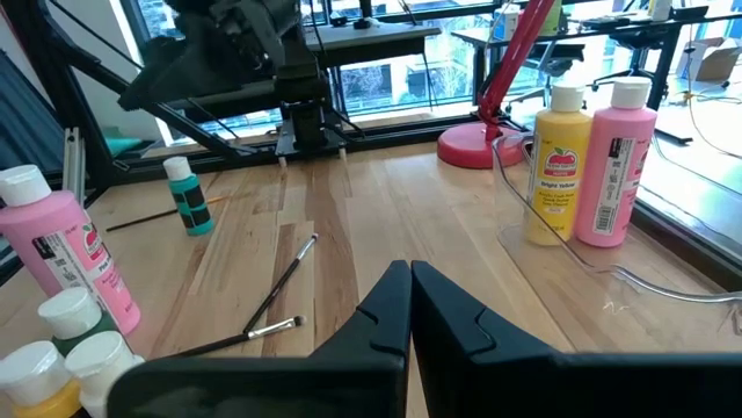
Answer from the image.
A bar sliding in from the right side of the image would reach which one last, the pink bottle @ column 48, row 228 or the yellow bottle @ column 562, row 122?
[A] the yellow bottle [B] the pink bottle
B
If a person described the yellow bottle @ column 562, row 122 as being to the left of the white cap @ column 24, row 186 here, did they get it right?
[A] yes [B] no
B
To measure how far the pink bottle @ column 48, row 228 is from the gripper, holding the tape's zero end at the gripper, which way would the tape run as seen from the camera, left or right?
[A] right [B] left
B
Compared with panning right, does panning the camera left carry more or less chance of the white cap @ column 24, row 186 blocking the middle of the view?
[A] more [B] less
A
